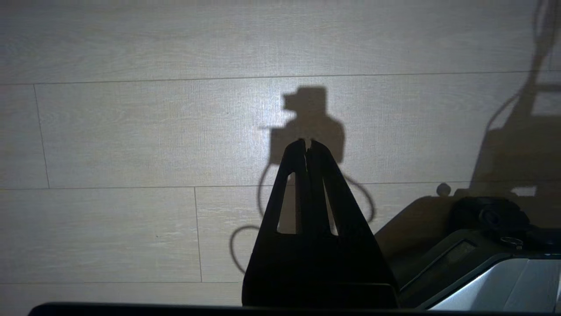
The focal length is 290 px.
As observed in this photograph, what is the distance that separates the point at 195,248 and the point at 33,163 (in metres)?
0.36

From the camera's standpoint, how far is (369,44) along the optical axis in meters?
0.49

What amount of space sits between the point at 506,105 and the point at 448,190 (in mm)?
184

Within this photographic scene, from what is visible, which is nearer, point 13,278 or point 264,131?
point 264,131

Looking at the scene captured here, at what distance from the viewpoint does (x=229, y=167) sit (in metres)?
0.53

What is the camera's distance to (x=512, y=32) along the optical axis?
0.49 metres

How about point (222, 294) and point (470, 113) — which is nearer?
point (470, 113)

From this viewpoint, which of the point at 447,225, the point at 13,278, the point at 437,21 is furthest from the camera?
the point at 13,278

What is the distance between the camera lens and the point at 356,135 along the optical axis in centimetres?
52.1

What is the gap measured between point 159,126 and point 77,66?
18.3cm

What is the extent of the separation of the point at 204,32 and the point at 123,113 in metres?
0.21

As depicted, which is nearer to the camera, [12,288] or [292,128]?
[292,128]

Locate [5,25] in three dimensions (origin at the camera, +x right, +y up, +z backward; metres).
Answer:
(-0.496, 0.246, -0.504)

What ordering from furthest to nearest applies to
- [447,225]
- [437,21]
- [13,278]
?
[13,278] > [447,225] > [437,21]

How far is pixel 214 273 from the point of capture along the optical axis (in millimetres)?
567

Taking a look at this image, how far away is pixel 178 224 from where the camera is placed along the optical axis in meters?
0.55

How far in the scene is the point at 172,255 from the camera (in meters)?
0.56

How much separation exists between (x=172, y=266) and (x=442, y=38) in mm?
661

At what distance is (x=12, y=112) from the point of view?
0.53 metres

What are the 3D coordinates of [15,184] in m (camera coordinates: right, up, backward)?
(-0.525, -0.042, -0.553)

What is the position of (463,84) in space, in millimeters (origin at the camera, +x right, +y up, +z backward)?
(327, 139, -503)

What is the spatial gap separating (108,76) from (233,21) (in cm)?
25.0

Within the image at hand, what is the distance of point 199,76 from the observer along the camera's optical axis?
51.0 centimetres
